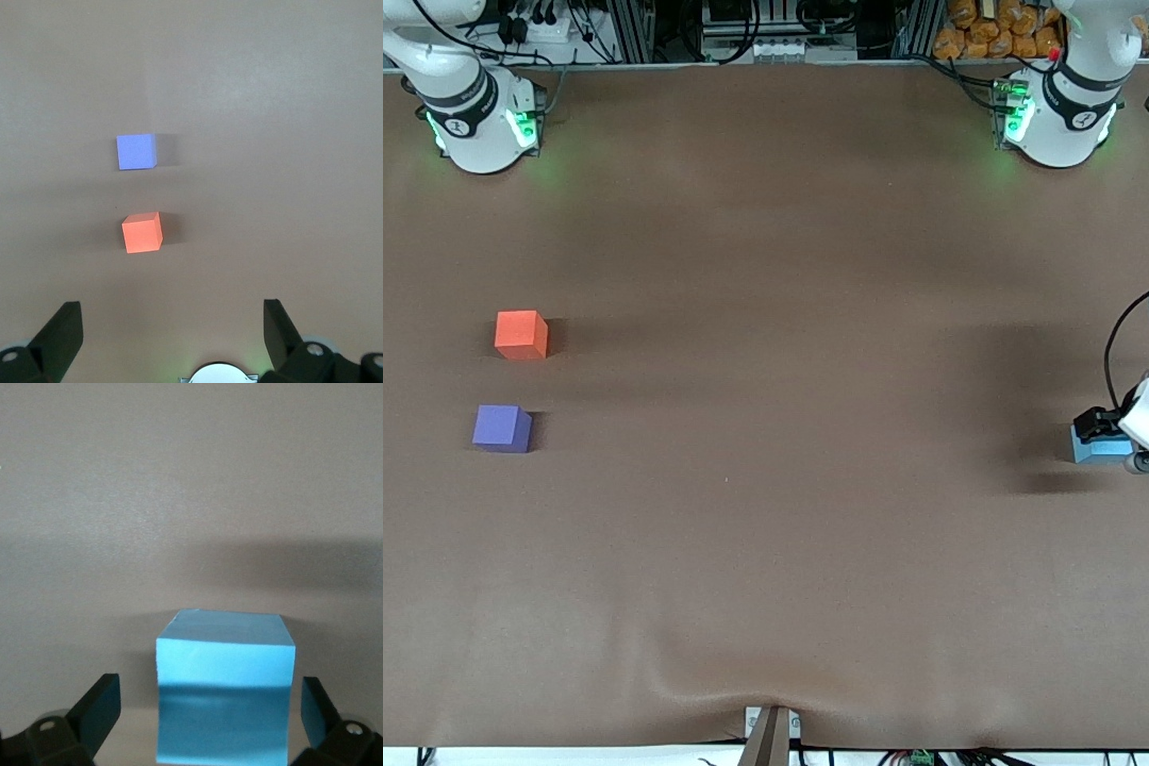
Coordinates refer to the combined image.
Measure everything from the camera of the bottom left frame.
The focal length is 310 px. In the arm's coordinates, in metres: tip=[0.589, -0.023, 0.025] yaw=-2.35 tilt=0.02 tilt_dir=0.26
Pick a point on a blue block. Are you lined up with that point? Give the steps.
Blue block: at (224, 703)
Where the gripper would land: (211, 694)
Error right in the picture: about 0.009 m
Error up in the picture: about 0.011 m (as if seen from straight overhead; perspective puts the point's pixel below the landing spot)
Picture right, in the arm's axes = (cos(yaw), sin(yaw)) = (cos(-2.35), sin(-2.35)) = (-0.703, -0.711)
Picture up, in the arm's axes = (-sin(yaw), cos(yaw)) = (0.711, -0.703)
Move = error right * picture right + error up * picture up = 0.009 * (-0.703, -0.711) + 0.011 * (0.711, -0.703) = (0.001, -0.014) m
New position = tip + move = (0.589, -0.023) + (0.001, -0.014) = (0.590, -0.037) m
Length of the move = sqrt(0.001^2 + (-0.014)^2) = 0.014 m
Lined up (within 0.02 m)? 0.014 < 0.02, so yes
